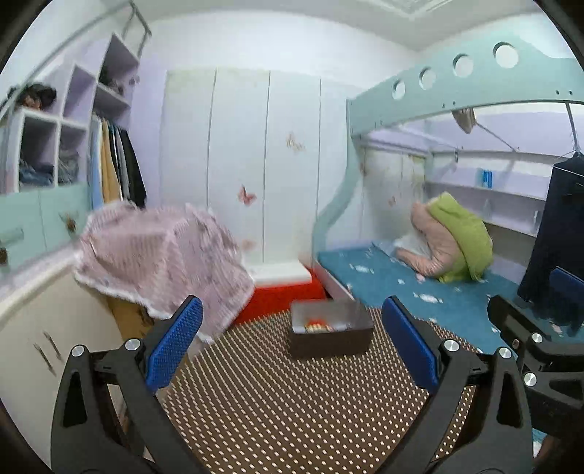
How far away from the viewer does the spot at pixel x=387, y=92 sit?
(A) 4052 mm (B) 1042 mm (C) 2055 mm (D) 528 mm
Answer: B
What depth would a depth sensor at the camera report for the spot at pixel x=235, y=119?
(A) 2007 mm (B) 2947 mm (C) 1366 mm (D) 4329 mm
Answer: C
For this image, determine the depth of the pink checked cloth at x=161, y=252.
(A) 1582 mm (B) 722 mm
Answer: B
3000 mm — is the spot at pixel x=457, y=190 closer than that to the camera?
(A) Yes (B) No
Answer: A
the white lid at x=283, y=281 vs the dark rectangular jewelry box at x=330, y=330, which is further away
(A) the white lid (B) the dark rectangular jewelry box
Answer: A
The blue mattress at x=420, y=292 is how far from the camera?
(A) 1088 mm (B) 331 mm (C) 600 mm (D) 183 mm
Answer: A
